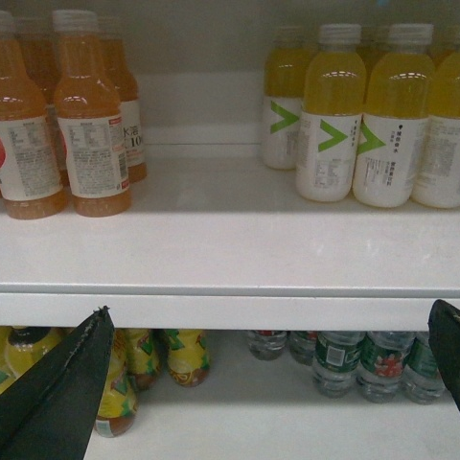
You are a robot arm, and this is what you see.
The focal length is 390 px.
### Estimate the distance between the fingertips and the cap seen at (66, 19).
363 mm

